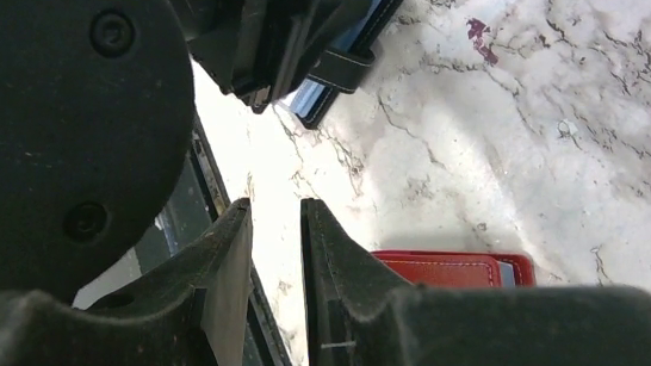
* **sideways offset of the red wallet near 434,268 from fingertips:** right 7 cm
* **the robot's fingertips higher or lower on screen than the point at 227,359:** higher
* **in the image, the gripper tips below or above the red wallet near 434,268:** above
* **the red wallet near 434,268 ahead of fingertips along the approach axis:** 1 cm
